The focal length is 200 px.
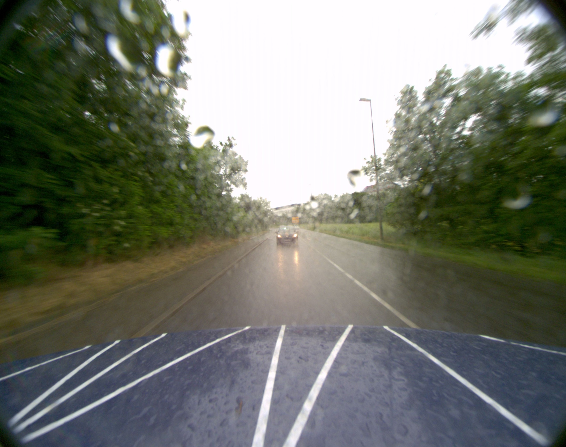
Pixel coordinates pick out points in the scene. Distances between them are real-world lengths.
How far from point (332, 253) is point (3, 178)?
1089 cm

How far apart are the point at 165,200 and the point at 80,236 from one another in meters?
3.97

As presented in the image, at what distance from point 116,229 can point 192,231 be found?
19.8 ft

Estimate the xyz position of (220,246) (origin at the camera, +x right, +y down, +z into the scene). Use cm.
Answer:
(-471, 151, 1465)

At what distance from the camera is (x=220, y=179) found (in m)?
17.8

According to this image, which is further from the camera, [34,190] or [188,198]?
[188,198]

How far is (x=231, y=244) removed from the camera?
16466mm

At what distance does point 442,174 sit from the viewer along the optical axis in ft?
36.3

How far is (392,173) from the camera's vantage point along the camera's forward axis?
1156 cm

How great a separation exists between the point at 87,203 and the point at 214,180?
10772 mm

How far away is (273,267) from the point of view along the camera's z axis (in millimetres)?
7796

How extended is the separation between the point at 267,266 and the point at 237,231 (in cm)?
1407

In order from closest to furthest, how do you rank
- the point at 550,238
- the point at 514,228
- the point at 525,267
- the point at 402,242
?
the point at 525,267
the point at 514,228
the point at 550,238
the point at 402,242

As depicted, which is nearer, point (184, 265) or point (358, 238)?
point (184, 265)

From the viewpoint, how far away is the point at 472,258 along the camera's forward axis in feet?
24.6

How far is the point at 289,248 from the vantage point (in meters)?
14.7

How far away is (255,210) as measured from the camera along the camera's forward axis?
42.6 m

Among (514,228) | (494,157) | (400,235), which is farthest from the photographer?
(400,235)

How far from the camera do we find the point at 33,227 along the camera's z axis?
5334 mm

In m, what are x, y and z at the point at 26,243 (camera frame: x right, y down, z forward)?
(-5.01, 0.34, 3.86)

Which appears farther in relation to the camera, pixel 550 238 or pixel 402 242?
pixel 402 242

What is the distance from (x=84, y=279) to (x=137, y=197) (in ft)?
10.7

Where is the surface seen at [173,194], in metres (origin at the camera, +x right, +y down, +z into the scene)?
(-5.23, -1.47, 9.37)
